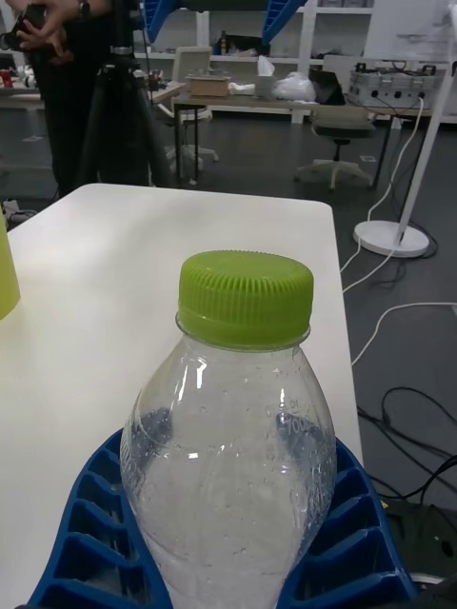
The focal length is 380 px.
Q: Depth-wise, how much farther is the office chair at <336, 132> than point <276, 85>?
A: Roughly 0.53 m.
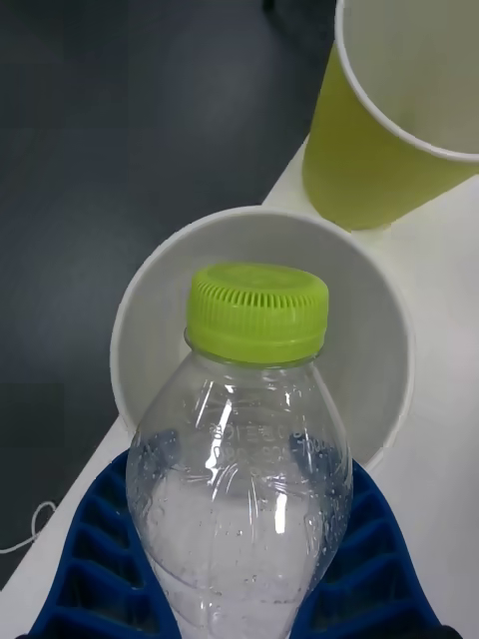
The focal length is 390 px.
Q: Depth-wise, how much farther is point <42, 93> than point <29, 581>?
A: Roughly 0.92 m.
